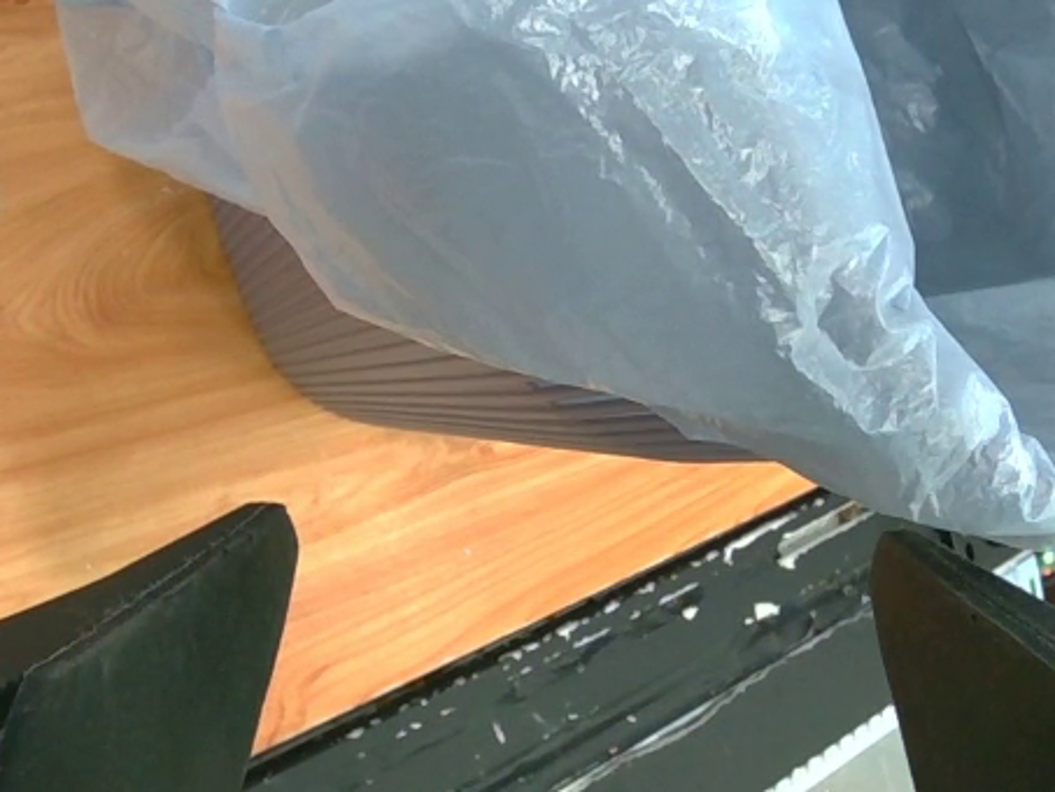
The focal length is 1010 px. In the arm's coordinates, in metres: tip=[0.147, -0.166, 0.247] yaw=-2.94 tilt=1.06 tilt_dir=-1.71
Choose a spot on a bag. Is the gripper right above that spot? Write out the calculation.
Bag: at (627, 196)
Spot straight below the gripper: (236, 518)
Offset right in the image: about -0.026 m, ignoring height (the point only appears right of the landing spot because of the viewpoint)
Offset up in the image: about 0.033 m
Image right, in the arm's axes = (cos(yaw), sin(yaw)) = (cos(-2.94), sin(-2.94)) = (-0.980, -0.200)
Image up, in the arm's axes = (-sin(yaw), cos(yaw)) = (0.200, -0.980)
Move = offset right * image right + offset up * image up = -0.026 * (-0.980, -0.200) + 0.033 * (0.200, -0.980) = (0.032, -0.027) m
Goal = tip + move = (0.147, -0.166) + (0.032, -0.027) = (0.179, -0.193) m
Distance to move = sqrt(0.032^2 + (-0.027)^2) = 0.042 m
Lined up (within 0.02 m)? 0.042 >= 0.02, so no
